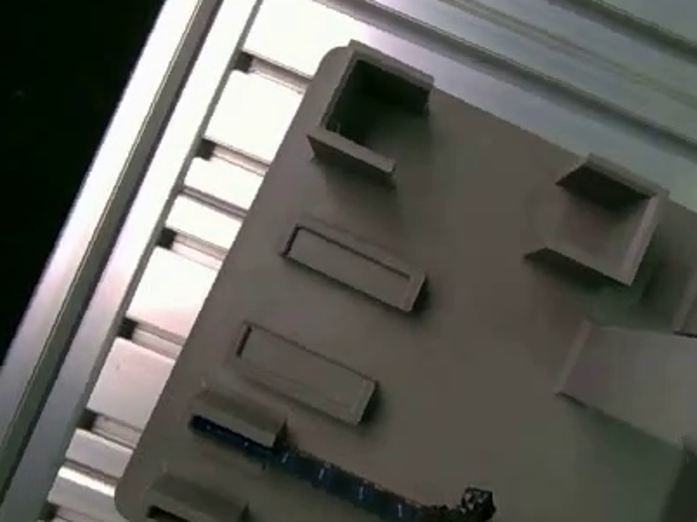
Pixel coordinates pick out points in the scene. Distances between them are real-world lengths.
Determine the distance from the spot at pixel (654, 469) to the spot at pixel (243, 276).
Approx. 18.3 cm.

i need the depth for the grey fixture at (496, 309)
Approx. 27.2 cm.

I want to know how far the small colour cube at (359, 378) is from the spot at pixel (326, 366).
No small colour cube visible.

